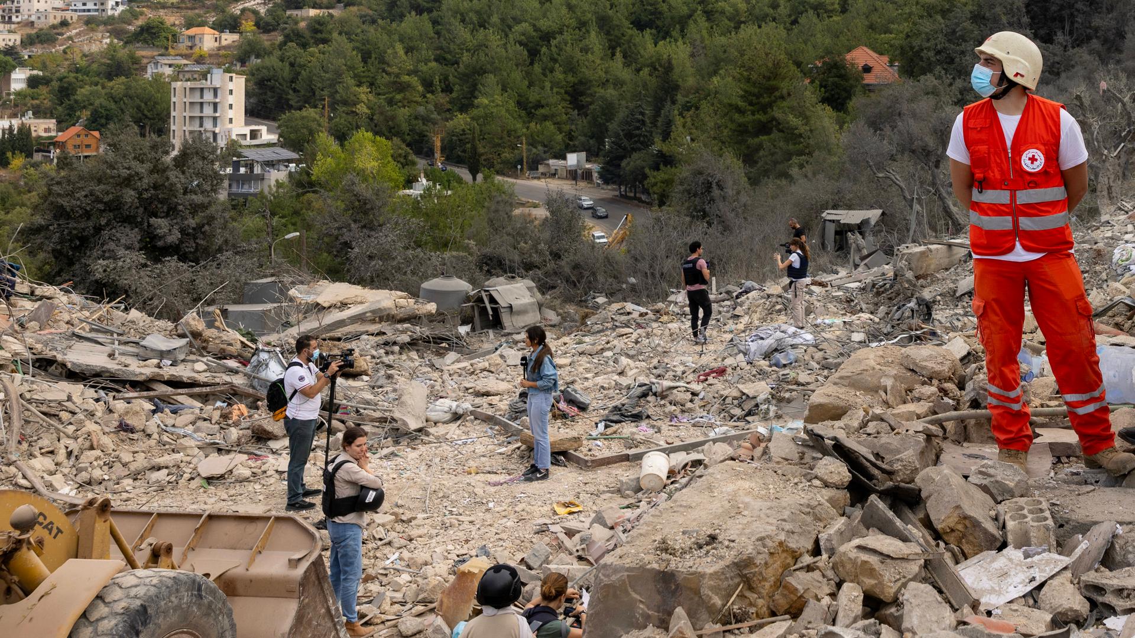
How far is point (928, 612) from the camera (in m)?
3.668
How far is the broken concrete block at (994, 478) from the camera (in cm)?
449.6
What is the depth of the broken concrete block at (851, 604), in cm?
391.0
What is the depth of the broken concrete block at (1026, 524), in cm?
411.7
